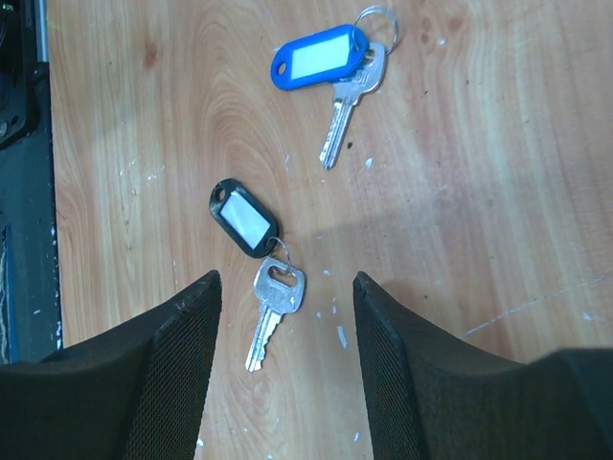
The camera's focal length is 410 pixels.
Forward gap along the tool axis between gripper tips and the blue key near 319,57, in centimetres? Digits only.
8.7
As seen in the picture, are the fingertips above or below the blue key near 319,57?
below
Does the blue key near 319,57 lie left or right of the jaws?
right
